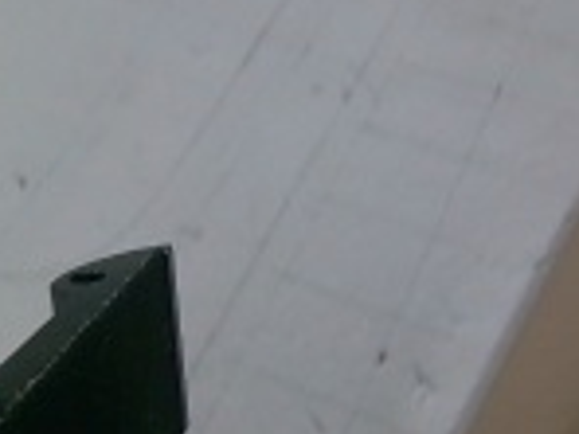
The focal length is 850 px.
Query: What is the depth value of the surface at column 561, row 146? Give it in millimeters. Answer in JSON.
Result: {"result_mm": 177}
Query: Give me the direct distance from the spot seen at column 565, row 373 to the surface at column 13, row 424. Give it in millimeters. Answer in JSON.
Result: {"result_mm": 99}
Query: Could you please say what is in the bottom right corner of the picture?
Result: It is a plain tan or brownish area that I can't identify for certain.
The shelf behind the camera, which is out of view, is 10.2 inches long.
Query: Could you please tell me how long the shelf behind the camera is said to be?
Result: The shelf is said to be 10.2 inches long.
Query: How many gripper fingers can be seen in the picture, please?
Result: Just one
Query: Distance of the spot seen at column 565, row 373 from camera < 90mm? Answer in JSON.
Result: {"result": false}
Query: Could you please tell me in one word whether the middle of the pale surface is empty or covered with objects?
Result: Empty
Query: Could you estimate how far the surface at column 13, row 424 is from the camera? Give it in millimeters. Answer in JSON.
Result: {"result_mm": 68}
